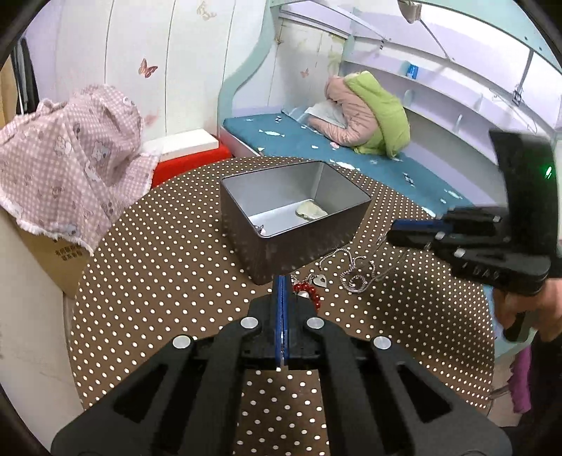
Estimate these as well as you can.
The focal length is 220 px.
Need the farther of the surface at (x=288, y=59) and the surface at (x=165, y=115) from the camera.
The surface at (x=288, y=59).
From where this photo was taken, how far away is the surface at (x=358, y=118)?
45.6 inches.
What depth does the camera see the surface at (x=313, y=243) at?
8.1 inches.
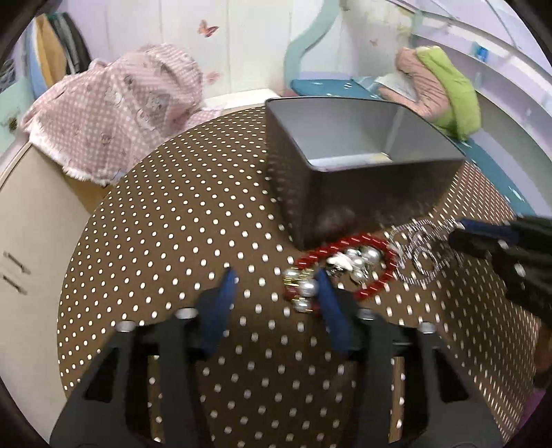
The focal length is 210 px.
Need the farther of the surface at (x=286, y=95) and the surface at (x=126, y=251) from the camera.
The surface at (x=286, y=95).
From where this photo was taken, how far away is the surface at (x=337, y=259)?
5.1 inches.
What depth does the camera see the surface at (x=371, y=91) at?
46.7 inches.
